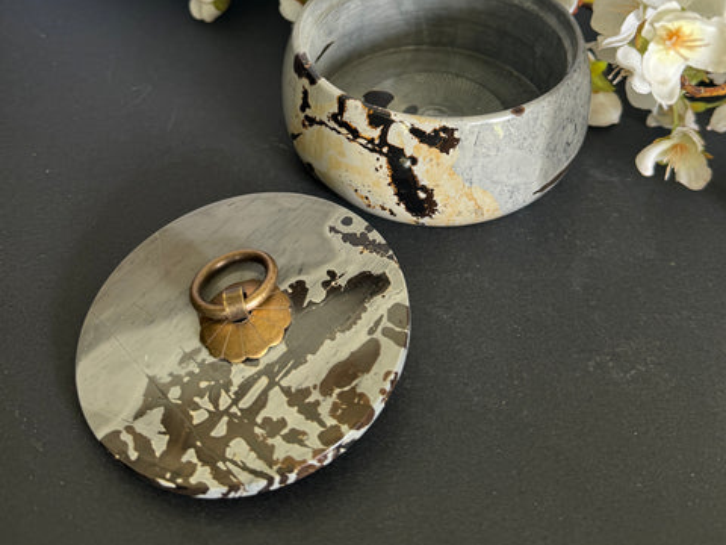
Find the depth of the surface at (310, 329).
38.5 centimeters
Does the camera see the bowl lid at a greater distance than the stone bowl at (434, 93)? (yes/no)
no
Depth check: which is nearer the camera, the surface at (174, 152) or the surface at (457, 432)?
the surface at (457, 432)
